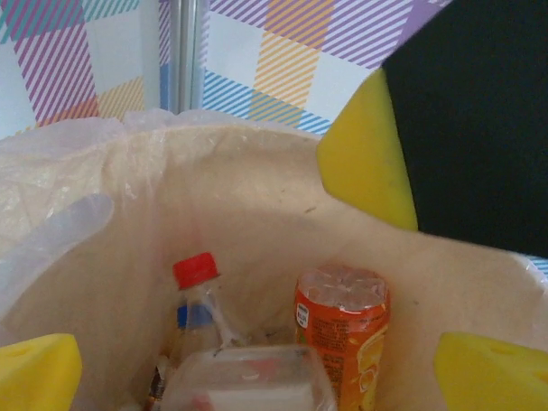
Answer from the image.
- Determine whether the bin at (241,199) or the orange-labelled bottle at (342,334) is closer to the gripper's fingertip. Tell me briefly.
- The orange-labelled bottle.
